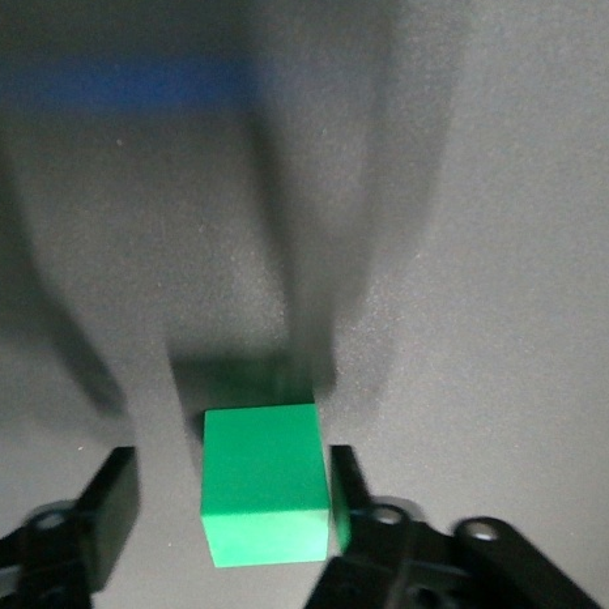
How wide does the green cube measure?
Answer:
approximately 1.3 inches
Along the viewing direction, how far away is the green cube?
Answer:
approximately 5.5 inches
